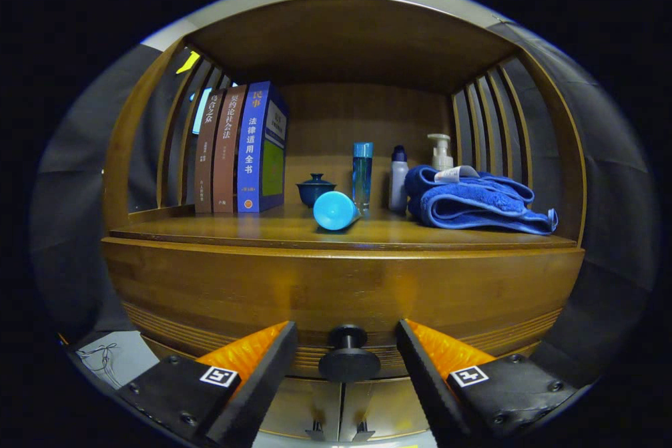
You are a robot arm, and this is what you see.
Camera-relative depth: does the blue towel at pixel (478, 202) move closer or farther to get to the small blue bowl at pixel (314, 187)?
farther
Someone wants to drag the white pump dispenser at pixel (442, 161) to the small blue bowl at pixel (314, 187). Do they drag it right or left in the picture?
left
Which way, left or right, should the white pump dispenser at pixel (442, 161) be dragged across the image to reach the light blue cylinder at pixel (335, 212)?
left
Given that the blue towel at pixel (478, 202) won't move, must the small blue bowl at pixel (314, 187) go left or right to reach it?
right
Against the small blue bowl at pixel (314, 187), is the light blue cylinder at pixel (335, 212) nearer to or farther from the camera? Reply closer or farther.
closer
Does the light blue cylinder at pixel (335, 212) have to move farther from or closer to the camera to get to the white pump dispenser at pixel (442, 161)?
farther
